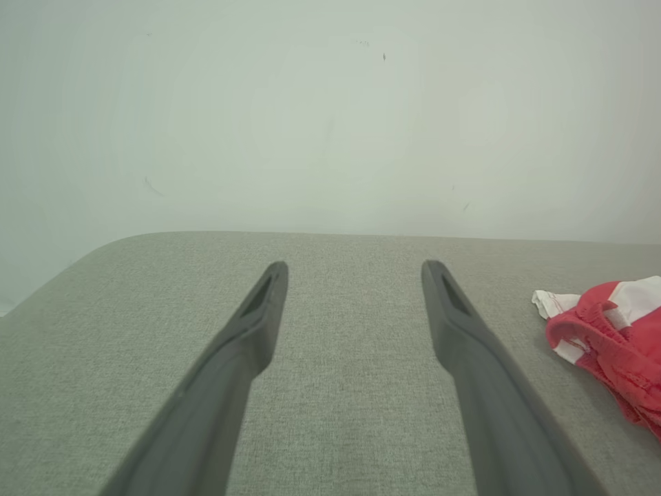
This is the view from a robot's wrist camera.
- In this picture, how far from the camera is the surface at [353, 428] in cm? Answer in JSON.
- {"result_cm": 21.5}
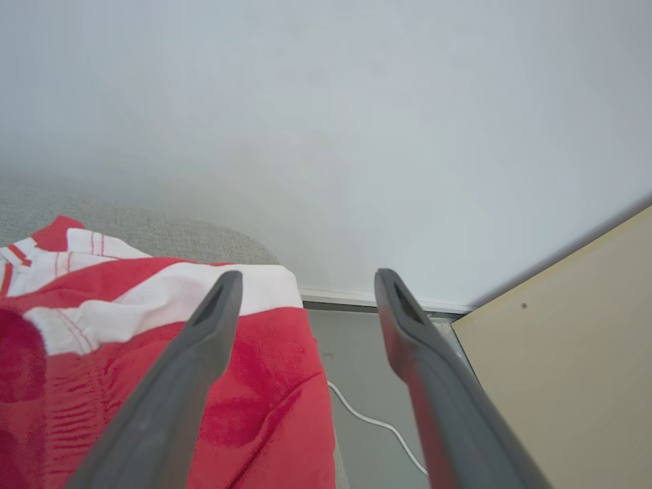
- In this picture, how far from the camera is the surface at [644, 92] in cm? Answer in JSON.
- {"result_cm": 43.8}
